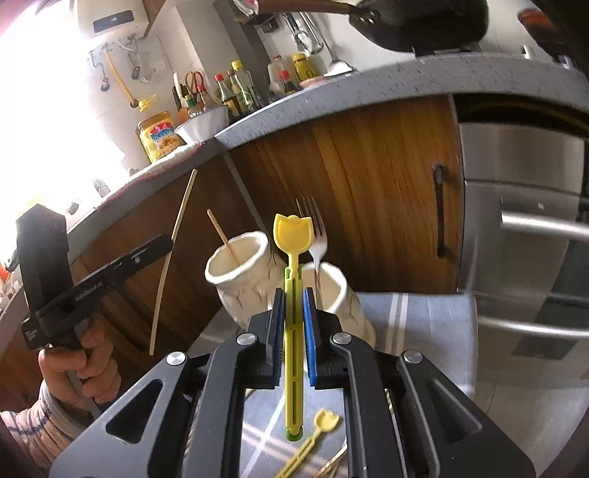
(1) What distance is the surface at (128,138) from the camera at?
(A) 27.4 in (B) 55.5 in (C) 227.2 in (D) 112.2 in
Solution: (A)
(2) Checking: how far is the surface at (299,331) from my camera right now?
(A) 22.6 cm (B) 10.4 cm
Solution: (B)
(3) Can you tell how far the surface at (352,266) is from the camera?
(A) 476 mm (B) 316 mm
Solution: (A)
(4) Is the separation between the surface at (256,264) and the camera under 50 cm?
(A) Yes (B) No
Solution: (A)
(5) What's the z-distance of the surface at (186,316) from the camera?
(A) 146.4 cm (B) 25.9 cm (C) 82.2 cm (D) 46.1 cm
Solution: (D)
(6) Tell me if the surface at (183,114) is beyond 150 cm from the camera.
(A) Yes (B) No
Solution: (B)
